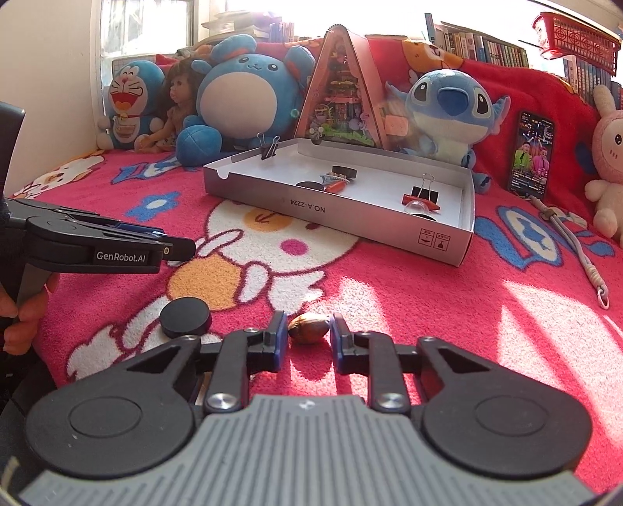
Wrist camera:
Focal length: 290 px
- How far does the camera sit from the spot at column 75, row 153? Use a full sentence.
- The camera sees the spot at column 75, row 153 at a depth of 55.1 cm.
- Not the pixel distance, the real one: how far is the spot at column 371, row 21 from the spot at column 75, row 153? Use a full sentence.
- The actual distance between the spot at column 371, row 21 and the spot at column 75, row 153 is close to 86.9 cm.
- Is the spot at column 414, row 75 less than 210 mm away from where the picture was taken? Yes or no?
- No.
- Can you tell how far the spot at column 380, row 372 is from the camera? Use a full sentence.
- The distance between the lens and the spot at column 380, row 372 is 7.0 cm.
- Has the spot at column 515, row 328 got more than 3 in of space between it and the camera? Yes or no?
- Yes.
